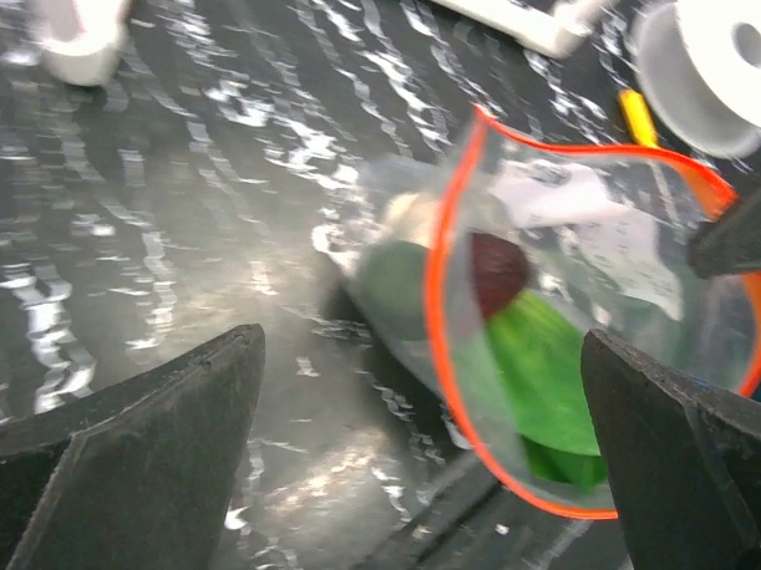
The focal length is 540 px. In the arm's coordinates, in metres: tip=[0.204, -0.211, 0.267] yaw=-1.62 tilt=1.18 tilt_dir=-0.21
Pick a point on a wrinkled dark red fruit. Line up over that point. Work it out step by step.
Wrinkled dark red fruit: at (498, 258)
Going straight down, the gripper lands at: (288, 392)
Gap right in the picture ≈ 0.084 m
Gap up in the picture ≈ 0.063 m
Picture right, in the arm's axes = (cos(yaw), sin(yaw)) = (cos(-1.62), sin(-1.62)) = (-0.049, -0.999)
Picture up, in the arm's axes = (-sin(yaw), cos(yaw)) = (0.999, -0.049)
Move = gap right * picture right + gap up * picture up = 0.084 * (-0.049, -0.999) + 0.063 * (0.999, -0.049) = (0.059, -0.087) m
Target = tip + move = (0.204, -0.211) + (0.059, -0.087) = (0.263, -0.298) m
Distance to move = sqrt(0.059^2 + (-0.087)^2) = 0.105 m
Lined up to begin with (within 0.02 m)? 0.105 >= 0.02, so no
